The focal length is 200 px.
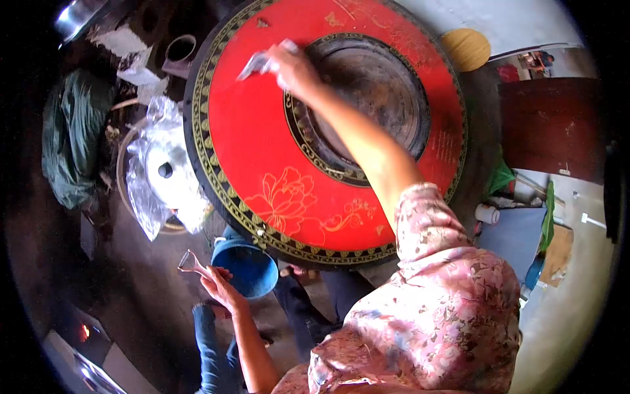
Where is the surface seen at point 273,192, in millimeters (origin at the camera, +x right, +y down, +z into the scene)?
(-94, -4, 486)

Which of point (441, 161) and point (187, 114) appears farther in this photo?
point (441, 161)

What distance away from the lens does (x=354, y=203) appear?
0.536 meters

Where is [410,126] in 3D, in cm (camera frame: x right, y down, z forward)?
(29.5, -20.3, 53.6)

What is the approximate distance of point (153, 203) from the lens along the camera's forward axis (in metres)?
0.561

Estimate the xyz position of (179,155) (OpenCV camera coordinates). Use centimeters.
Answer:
(-43.3, -12.5, 54.4)

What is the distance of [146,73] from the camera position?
51.5 centimetres

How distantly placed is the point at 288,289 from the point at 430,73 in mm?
1366

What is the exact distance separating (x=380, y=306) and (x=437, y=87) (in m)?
0.699

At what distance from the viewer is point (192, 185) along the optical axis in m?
0.571

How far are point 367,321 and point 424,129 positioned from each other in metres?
0.568

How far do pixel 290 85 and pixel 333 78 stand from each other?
0.133m

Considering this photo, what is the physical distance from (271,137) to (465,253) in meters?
0.438

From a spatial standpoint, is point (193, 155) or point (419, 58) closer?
point (193, 155)

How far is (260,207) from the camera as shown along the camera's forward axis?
1.590 feet

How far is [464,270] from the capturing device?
0.401 feet

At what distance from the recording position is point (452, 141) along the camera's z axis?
1.943 ft

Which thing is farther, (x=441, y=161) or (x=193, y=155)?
(x=441, y=161)

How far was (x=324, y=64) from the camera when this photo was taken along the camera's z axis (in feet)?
1.457

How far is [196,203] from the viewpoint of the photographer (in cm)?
58.9

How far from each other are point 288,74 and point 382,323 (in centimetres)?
48.3
